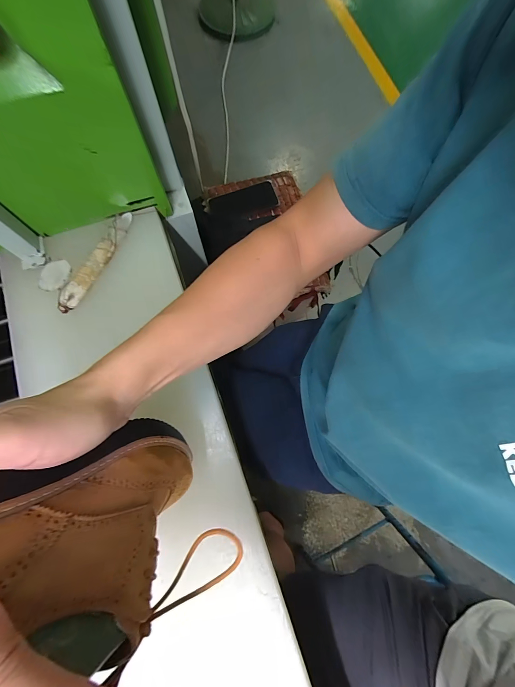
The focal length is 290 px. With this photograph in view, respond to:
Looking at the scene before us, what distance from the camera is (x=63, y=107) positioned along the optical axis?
0.30 m

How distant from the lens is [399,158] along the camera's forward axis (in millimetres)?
214

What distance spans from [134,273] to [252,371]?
253 millimetres

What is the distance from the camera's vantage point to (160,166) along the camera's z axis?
440 millimetres

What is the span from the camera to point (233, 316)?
0.27m

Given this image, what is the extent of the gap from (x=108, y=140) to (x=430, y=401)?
44.2cm

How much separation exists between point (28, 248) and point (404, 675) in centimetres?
79.7

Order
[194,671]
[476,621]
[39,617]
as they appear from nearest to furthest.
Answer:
[39,617], [194,671], [476,621]

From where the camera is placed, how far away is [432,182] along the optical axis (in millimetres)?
203

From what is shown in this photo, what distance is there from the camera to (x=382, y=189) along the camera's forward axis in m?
0.23

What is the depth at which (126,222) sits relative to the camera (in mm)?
434

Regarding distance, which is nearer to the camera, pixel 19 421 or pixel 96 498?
pixel 19 421

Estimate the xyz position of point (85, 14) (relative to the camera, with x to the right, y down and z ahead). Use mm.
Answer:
(-141, -271, 235)

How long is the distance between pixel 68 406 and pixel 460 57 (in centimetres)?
32.0

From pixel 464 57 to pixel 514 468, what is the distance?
248mm

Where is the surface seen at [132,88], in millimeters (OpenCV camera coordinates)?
(-151, -309, 346)

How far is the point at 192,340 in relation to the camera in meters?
0.24

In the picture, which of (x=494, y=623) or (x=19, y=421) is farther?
(x=494, y=623)

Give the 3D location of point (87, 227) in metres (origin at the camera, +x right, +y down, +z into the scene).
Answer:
(-0.259, -0.177, 0.436)

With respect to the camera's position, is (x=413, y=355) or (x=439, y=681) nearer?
(x=413, y=355)

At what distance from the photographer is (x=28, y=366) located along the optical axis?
410mm

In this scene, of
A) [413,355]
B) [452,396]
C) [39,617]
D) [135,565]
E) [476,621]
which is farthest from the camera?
[476,621]

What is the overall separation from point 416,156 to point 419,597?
63.7 centimetres
